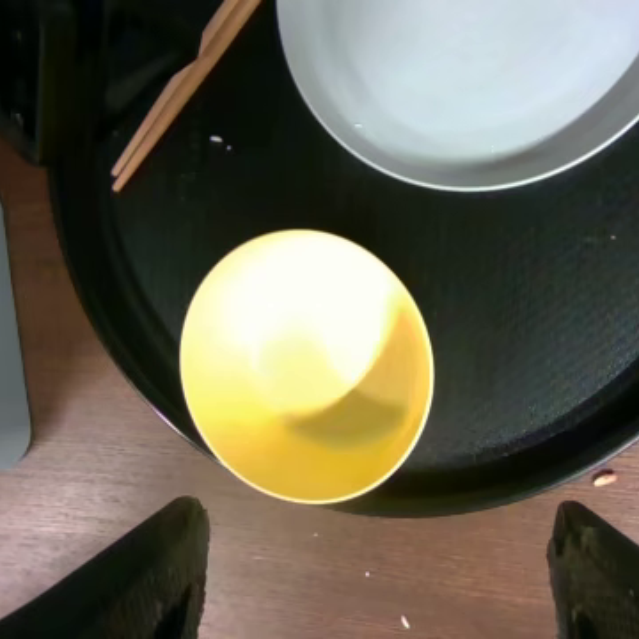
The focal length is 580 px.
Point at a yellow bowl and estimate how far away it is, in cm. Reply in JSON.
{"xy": [306, 366], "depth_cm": 28.6}
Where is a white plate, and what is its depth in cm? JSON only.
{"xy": [473, 91], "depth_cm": 26.7}
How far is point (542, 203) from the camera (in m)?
0.265
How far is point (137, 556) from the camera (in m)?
0.072
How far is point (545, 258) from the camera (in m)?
0.267
